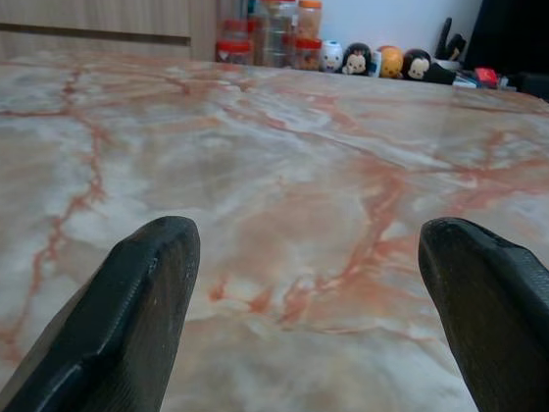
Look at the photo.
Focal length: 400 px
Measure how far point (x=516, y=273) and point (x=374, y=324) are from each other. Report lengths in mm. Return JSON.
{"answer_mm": 139}
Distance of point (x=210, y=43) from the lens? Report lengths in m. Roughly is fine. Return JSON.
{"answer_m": 1.12}
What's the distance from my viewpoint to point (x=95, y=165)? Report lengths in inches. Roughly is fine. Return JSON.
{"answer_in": 13}
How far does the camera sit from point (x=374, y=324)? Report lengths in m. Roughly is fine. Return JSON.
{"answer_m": 0.20}
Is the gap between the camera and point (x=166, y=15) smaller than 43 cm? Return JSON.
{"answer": false}
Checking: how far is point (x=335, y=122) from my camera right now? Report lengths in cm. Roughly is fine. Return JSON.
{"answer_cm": 47}
